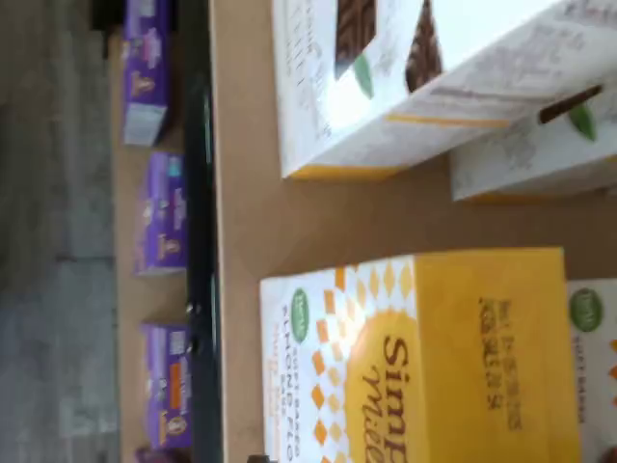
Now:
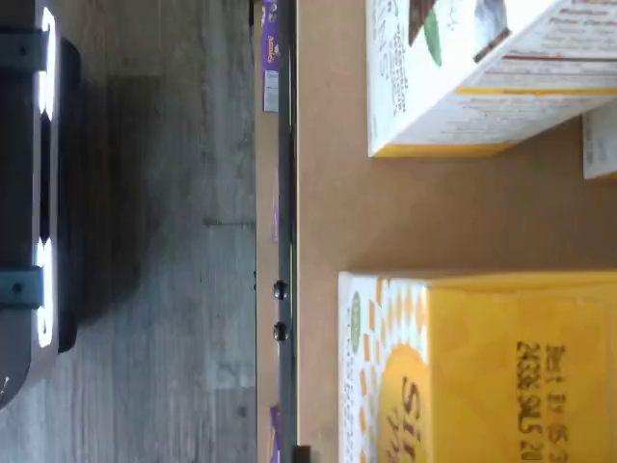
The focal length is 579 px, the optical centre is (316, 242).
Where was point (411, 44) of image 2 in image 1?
[337, 80]
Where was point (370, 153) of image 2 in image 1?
[284, 175]
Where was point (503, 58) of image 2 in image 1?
[431, 92]
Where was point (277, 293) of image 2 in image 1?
[190, 308]
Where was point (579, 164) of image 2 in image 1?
[449, 189]
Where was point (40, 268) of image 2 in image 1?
out of view
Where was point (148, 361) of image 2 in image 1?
out of view
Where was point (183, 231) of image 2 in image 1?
[32, 269]
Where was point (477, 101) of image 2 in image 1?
[396, 127]
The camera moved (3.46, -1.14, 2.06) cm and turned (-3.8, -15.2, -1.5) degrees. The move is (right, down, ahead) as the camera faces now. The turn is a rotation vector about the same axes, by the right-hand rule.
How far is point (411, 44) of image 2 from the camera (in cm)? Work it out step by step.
In image 1: (337, 80)
Lens distortion: small
With the camera's turn undone = (337, 80) rotated by (3.8, 15.2, 1.5) degrees = (504, 31)
Disparity in x = 504 - 411 = 93 px
Pixels from centre = 504 - 316 = 188 px
Depth = (focal length · move right - pixels from centre · move ahead) / disparity = (579 · 3.46 - 188 · 2.06) / 93 = (2003.34 - 387.28) / 93 = 1616.06 / 93 = 17.4 cm
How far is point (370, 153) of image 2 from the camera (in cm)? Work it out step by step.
In image 1: (284, 175)
Lens distortion: small
With the camera's turn undone = (284, 175) rotated by (3.8, 15.2, 1.5) degrees = (442, 135)
Disparity in x = 442 - 370 = 72 px
Pixels from centre = 442 - 316 = 126 px
Depth = (focal length · move right - pixels from centre · move ahead) / disparity = (579 · 3.46 - 126 · 2.06) / 72 = (2003.34 - 259.56) / 72 = 1743.78 / 72 = 24.2 cm
